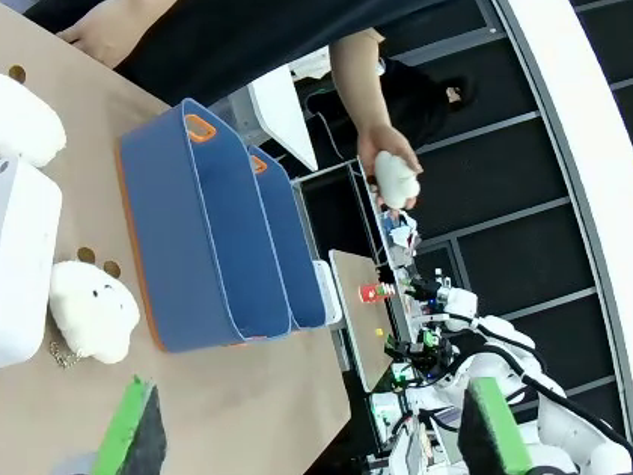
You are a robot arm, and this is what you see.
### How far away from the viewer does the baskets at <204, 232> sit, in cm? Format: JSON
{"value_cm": 53.2}

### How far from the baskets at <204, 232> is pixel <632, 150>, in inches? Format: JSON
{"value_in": 188.0}

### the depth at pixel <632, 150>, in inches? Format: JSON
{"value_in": 167.2}

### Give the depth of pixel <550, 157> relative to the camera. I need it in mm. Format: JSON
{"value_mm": 4704}

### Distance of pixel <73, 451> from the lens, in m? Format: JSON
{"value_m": 0.378}

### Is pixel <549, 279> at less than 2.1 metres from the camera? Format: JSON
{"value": false}

